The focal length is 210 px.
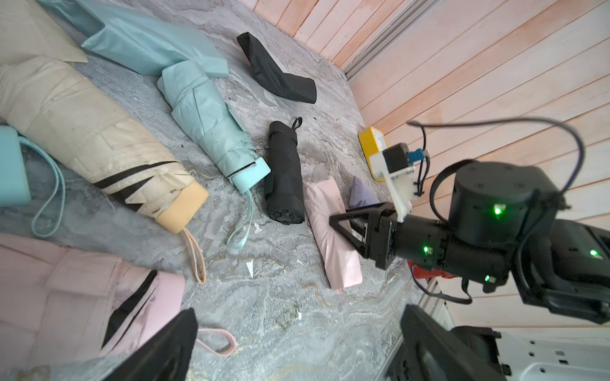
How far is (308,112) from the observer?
47.6 cm

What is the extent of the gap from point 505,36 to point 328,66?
44.1 cm

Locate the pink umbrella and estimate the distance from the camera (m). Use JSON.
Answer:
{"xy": [66, 290], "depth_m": 0.127}

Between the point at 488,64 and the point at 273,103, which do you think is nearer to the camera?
the point at 273,103

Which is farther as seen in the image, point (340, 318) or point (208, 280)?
point (340, 318)

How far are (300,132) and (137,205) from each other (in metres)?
0.313

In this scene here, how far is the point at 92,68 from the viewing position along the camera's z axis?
0.217 m

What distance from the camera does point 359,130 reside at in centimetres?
64.9

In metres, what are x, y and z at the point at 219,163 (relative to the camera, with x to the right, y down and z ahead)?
(-0.097, -0.036, 0.259)

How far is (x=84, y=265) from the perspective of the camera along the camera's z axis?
140 millimetres

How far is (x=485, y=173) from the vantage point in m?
0.203

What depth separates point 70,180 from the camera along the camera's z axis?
177mm

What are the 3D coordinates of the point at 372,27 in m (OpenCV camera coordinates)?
(0.225, -0.483, 0.655)

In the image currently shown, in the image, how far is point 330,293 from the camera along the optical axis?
0.333m

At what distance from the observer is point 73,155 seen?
160 millimetres

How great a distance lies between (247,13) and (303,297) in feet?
1.721

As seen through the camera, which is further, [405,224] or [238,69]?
[238,69]

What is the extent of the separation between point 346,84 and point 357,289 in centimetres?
60.1
